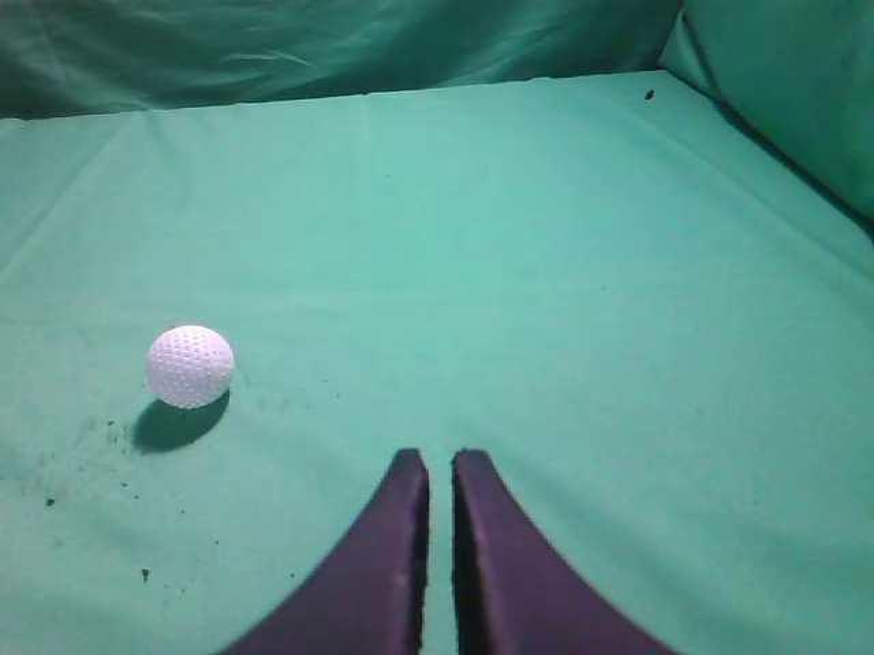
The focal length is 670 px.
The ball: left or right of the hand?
Left.

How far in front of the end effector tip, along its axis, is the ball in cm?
16.8cm.

